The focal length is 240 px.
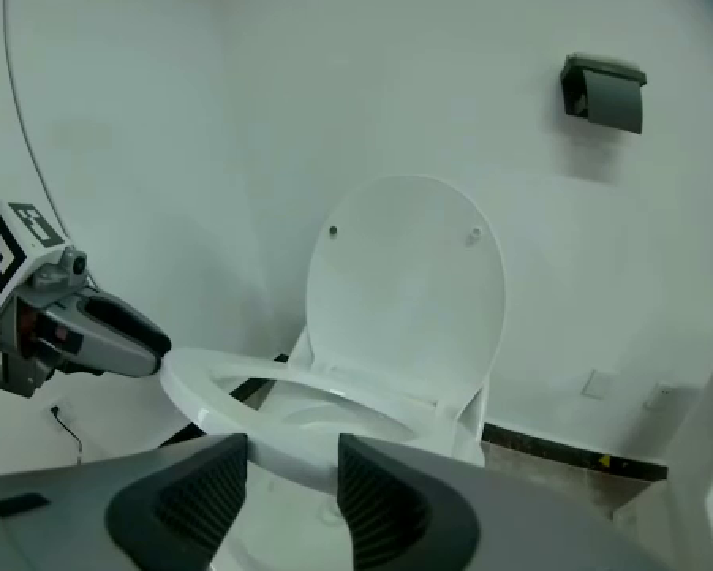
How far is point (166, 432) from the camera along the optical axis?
1.889 ft

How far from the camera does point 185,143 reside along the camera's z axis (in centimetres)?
63.4

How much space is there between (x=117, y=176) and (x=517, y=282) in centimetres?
114.1

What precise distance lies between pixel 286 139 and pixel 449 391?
88.0 cm

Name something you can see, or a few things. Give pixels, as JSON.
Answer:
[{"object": "black box", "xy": [603, 90]}]

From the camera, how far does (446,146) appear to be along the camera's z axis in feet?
1.93

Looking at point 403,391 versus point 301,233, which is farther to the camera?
point 301,233

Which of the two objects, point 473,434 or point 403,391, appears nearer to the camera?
point 473,434

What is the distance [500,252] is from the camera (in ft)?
1.14

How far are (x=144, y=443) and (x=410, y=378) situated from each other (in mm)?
891

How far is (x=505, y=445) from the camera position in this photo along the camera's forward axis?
28.39 inches

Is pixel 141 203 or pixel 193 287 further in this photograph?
pixel 193 287

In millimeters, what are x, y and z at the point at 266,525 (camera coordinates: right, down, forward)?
(-164, 514, 331)

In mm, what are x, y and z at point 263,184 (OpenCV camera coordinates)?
(-344, -406, 861)

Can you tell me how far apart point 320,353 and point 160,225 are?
641mm

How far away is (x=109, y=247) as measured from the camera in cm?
44.9

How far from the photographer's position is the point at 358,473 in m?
0.07

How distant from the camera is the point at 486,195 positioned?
0.59m
